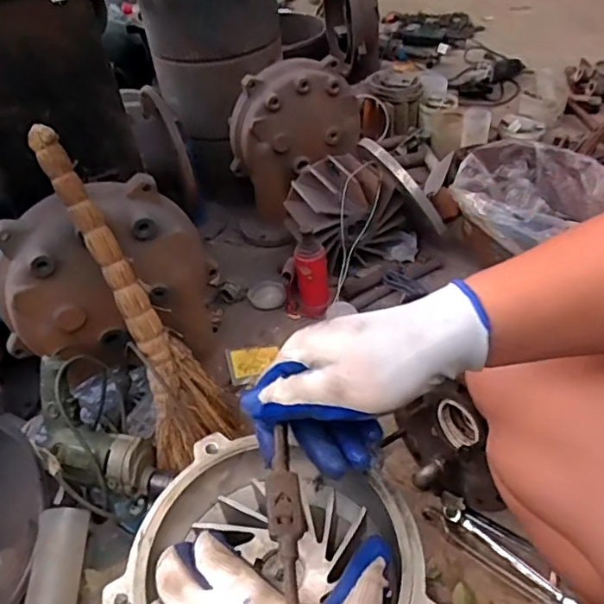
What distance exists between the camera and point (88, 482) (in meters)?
0.85

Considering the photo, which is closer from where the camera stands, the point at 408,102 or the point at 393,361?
the point at 393,361

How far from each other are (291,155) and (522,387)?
0.97m

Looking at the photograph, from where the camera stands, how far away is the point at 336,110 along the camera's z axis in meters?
1.29

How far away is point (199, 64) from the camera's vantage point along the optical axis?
1320 millimetres

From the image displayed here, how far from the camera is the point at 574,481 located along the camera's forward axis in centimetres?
43.2

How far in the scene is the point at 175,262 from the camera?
947mm

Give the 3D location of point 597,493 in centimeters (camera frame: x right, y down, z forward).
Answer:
(21.9, 14.2, 42.2)

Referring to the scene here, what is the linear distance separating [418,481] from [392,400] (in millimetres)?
527

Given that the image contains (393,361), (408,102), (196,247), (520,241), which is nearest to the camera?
(393,361)

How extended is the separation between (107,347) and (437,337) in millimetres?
709

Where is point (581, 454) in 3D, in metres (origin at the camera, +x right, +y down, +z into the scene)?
(0.210, 0.114, 0.426)

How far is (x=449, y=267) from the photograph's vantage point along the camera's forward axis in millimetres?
1248

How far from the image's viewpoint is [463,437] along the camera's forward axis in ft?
2.79

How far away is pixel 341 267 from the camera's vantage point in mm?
1243

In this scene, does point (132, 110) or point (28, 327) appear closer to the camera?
point (28, 327)

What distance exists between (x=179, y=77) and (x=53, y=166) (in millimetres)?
687

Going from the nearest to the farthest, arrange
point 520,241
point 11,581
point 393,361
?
1. point 393,361
2. point 11,581
3. point 520,241

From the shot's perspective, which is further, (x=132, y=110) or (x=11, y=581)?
(x=132, y=110)

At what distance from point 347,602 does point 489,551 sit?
21.71 inches

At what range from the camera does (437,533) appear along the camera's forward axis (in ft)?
2.70

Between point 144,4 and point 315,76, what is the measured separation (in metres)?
0.42

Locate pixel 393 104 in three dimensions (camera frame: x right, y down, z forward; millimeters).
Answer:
(274, -589, 1701)
